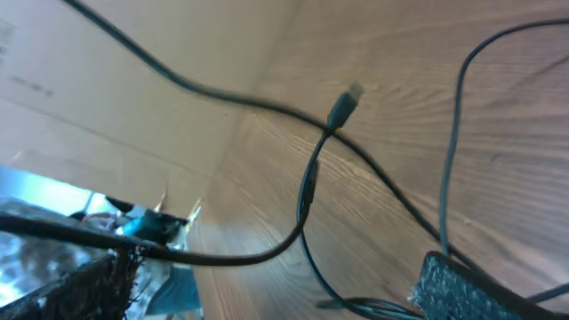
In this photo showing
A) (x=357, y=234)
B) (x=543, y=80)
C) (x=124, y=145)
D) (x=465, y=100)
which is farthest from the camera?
(x=124, y=145)

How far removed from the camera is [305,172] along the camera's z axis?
1.617 ft

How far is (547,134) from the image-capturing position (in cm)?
23.8

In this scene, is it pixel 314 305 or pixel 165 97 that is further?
pixel 165 97

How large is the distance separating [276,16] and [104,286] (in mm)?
864

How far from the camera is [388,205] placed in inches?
13.28

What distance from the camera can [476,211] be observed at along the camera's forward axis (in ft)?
0.85

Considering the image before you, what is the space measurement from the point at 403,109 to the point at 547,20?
6.06 inches

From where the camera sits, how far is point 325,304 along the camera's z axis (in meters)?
0.36

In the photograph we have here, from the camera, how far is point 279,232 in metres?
0.49

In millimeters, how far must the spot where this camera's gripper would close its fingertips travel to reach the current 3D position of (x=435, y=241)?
242

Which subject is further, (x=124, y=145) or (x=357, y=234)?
(x=124, y=145)

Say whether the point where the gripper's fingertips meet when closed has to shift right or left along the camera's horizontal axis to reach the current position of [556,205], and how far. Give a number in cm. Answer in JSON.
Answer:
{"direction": "right", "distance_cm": 20.9}

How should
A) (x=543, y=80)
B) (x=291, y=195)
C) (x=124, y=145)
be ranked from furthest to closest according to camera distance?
(x=124, y=145)
(x=291, y=195)
(x=543, y=80)

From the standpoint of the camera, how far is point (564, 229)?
0.21 metres

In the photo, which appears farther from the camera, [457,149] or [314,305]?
[314,305]

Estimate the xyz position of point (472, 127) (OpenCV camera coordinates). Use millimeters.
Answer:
(194, -31, 291)

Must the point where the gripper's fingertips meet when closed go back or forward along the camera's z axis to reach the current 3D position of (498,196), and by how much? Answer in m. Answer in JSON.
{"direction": "forward", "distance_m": 0.155}

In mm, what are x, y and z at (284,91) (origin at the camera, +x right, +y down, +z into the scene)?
(7, -161, 690)

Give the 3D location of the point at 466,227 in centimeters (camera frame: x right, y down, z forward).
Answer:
(16.9, 6.3, 26.2)

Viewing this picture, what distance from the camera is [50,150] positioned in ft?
2.24

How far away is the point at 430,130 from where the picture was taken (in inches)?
12.97

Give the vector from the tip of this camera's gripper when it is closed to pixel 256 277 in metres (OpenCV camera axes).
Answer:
(-0.044, 0.172, 0.405)

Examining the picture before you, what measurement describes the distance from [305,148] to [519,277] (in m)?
0.35

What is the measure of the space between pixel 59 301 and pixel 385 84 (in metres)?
0.43

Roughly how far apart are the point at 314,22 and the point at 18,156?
0.76m

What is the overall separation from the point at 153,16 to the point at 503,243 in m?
0.80
